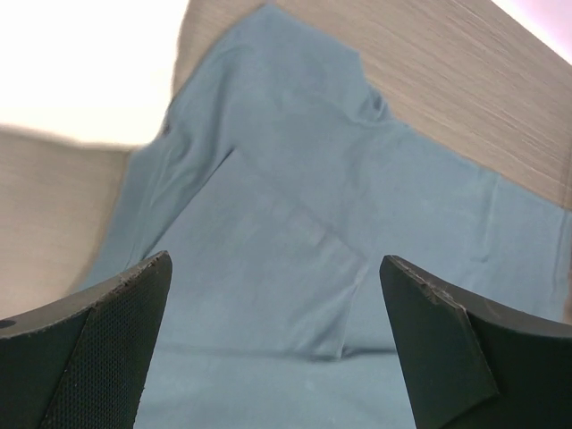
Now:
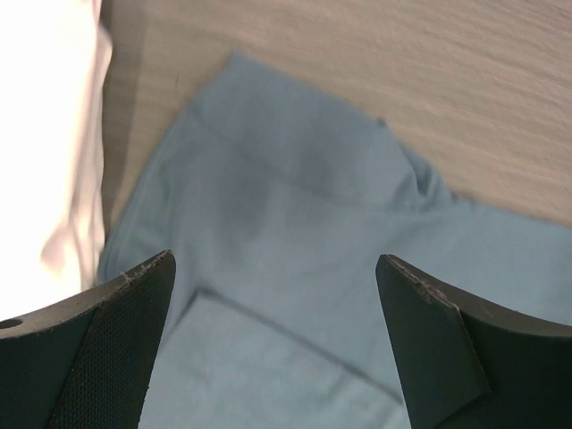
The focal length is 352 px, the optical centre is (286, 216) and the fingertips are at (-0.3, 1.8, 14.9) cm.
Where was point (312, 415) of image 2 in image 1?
[304, 262]
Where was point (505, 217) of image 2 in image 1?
[425, 138]
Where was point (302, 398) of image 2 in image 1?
[298, 247]
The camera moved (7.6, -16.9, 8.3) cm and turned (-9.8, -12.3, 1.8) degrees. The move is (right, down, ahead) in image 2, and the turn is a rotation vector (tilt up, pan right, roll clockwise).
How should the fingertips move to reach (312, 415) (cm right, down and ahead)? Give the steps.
Same point in image 1: (304, 262)
Lens distortion: small
With the camera's turn undone = (304, 262) rotated by (9.8, 12.3, -1.8) degrees = (382, 200)
Shift in y = 200 - 415 = -215 px
Pixels from centre = 200 - 216 = -16 px
Depth = (focal length * move down - pixels from centre * move ahead) / shift = (352 * (-16.9) - (-16) * 8.3) / (-215) = (-5948.8 - (-132.8)) / (-215) = -5816 / (-215) = 27.1 cm
Right of the camera ≈ 2.0 cm
Down from the camera ≈ 15.5 cm
Offset = (right, down, depth) - fingertips = (2.0, 15.5, 27.1) - (-0.3, 1.8, 14.9) = (2.3, 13.7, 12.2) cm
Between the fingers? no
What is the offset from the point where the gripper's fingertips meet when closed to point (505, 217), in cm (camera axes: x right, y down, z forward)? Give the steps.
Same point in image 1: (425, 138)
Lens distortion: small
With the camera's turn undone = (425, 138) rotated by (9.8, 12.3, -1.8) degrees = (530, 50)
Shift in y = 50 - 217 = -167 px
Pixels from centre = 50 - 216 = -166 px
Depth = (focal length * move down - pixels from centre * move ahead) / shift = (352 * (-16.9) - (-166) * 8.3) / (-167) = (-5948.8 - (-1377.8)) / (-167) = -4571 / (-167) = 27.4 cm
Right of the camera ≈ 17.2 cm
Down from the camera ≈ 0.1 cm
Offset = (right, down, depth) - fingertips = (17.2, 0.1, 27.4) - (-0.3, 1.8, 14.9) = (17.5, -1.7, 12.5) cm
Between the fingers? no
